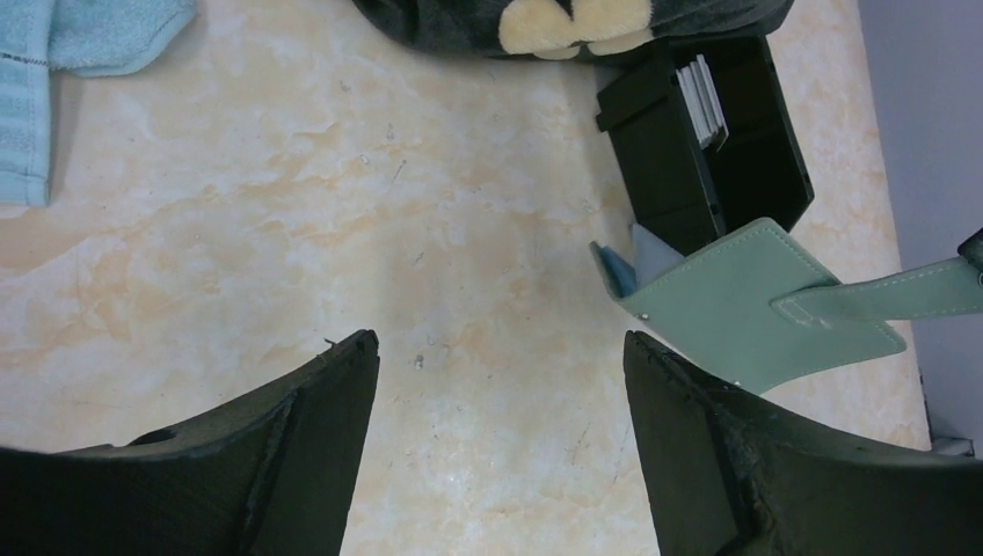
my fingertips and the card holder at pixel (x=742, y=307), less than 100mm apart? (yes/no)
no
